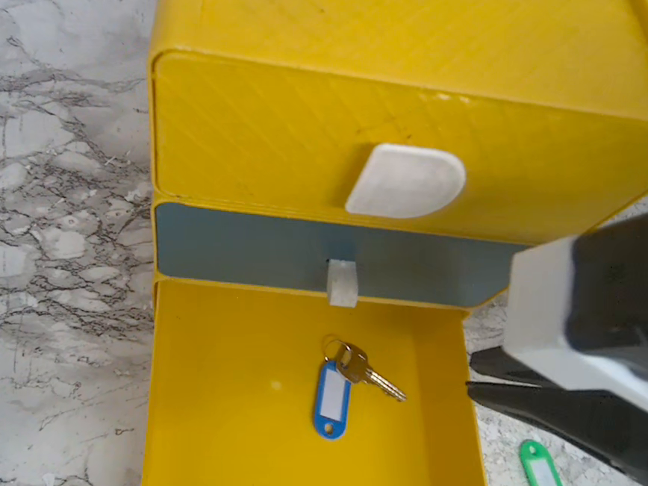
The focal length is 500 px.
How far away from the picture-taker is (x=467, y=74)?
0.168m

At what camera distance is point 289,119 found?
0.541 feet

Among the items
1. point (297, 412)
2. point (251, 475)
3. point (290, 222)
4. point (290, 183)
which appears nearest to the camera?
point (290, 183)

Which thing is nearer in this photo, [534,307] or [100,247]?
[534,307]

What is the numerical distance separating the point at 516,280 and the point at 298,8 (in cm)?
10.0

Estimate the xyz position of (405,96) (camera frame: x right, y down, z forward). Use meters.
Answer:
(0.023, -0.041, 0.162)

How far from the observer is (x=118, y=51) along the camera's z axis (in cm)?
41.5

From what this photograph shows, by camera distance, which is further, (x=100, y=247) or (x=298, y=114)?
(x=100, y=247)

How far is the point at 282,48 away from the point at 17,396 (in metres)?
0.257

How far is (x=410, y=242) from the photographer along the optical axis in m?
0.235

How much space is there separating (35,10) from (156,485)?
0.384 meters

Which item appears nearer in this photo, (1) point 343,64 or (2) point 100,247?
(1) point 343,64

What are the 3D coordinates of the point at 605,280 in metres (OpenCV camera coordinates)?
(0.062, 0.008, 0.130)

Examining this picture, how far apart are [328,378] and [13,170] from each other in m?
0.268

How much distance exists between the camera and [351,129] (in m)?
0.170

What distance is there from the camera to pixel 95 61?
1.325 feet

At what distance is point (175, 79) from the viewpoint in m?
0.147

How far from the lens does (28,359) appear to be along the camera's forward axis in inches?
11.27

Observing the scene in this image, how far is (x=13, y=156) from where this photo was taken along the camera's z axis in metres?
0.343

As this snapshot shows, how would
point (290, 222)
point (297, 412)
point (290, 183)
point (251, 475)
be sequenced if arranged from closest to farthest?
point (290, 183), point (290, 222), point (251, 475), point (297, 412)

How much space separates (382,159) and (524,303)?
0.060 meters

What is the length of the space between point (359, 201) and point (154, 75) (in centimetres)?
8.4

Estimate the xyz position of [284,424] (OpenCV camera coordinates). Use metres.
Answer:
(-0.027, 0.109, 0.318)
